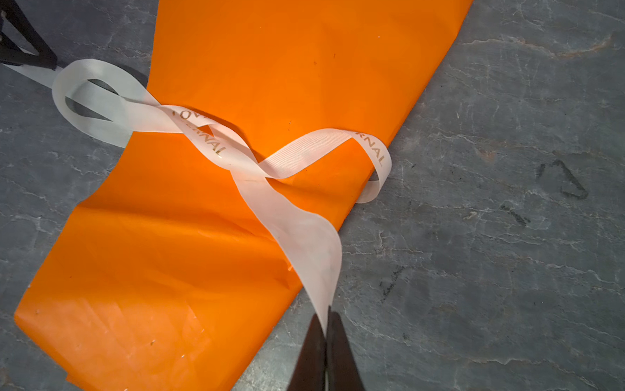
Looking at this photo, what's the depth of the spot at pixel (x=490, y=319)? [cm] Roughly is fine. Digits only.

20

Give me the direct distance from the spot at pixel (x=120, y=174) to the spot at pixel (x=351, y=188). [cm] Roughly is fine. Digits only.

20

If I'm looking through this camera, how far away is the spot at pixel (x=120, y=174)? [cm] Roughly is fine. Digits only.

21

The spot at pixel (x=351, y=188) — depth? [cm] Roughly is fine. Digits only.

20

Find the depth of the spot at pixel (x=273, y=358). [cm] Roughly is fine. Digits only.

20

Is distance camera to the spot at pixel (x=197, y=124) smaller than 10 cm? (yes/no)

No

